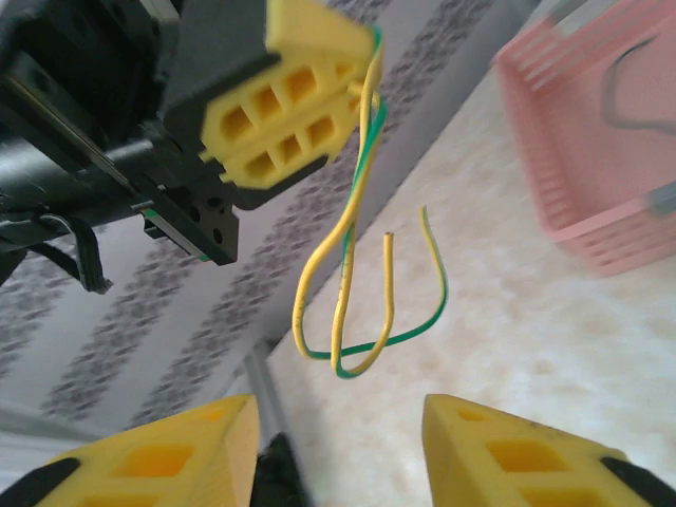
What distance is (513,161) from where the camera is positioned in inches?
19.10

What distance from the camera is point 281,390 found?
1.983ft

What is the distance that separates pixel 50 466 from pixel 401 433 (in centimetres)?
38.7

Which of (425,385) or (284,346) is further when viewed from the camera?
(284,346)

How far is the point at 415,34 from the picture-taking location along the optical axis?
635 mm

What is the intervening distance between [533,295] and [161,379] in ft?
1.968

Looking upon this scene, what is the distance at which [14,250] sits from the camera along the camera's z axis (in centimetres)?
17.8

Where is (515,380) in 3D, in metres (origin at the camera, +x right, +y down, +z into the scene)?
(0.150, 0.103, 0.348)

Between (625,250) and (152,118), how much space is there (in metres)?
0.323

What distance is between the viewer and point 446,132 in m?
0.628

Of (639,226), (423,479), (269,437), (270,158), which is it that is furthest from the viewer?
(269,437)

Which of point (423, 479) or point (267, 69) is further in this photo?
point (423, 479)

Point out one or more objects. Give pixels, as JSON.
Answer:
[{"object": "cables", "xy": [349, 275]}]

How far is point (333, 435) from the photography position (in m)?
0.477

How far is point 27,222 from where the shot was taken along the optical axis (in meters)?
0.143

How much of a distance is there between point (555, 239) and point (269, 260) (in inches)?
18.84

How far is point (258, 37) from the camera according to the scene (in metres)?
0.117

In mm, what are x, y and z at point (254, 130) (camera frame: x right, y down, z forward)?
(-27, -40, 131)
